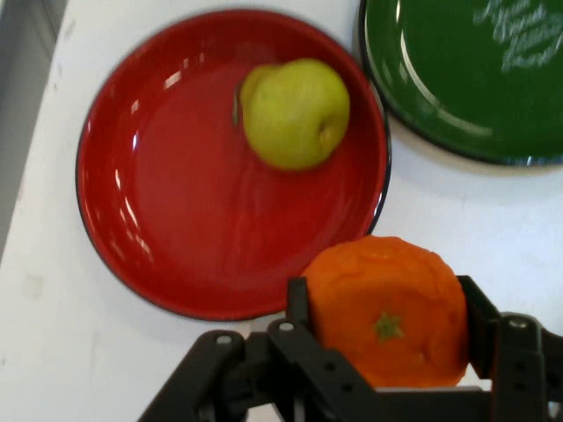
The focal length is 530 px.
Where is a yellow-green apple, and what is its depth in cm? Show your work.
Pixel: (295, 112)
Opposite edges: (242, 125), (349, 105)
Span in pixels = sqrt((349 - 242)^2 + (125 - 105)^2) = 109 px
Physical span ≈ 7.8 cm
Depth = focal length * physical span / span in pixels = 530 * 7.8 / 109 = 37.9 cm
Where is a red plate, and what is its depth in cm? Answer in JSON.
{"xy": [176, 221], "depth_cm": 43.7}
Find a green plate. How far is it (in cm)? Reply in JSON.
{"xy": [440, 87], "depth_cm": 40.7}
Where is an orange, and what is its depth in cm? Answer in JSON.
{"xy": [386, 312], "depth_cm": 15.3}
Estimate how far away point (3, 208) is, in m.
0.492
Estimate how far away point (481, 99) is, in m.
0.399
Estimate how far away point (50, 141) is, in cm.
47.5
